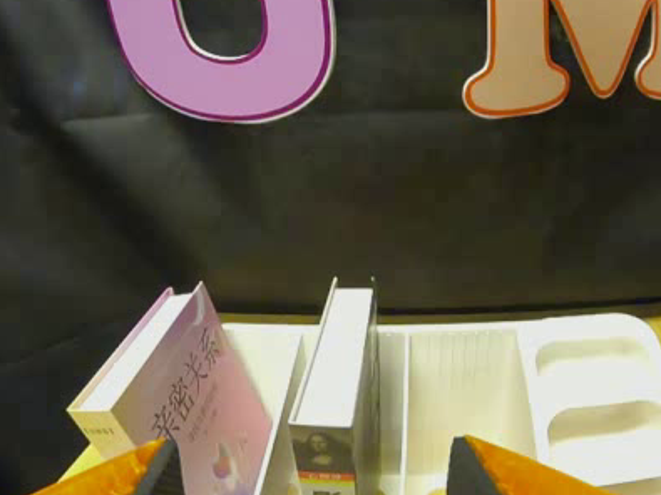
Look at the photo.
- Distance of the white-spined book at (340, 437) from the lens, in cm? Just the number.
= 22.4
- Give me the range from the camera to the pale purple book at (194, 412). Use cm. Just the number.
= 31.4
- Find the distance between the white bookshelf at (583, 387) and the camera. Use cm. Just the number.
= 30.4
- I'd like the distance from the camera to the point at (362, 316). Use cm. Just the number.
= 31.2
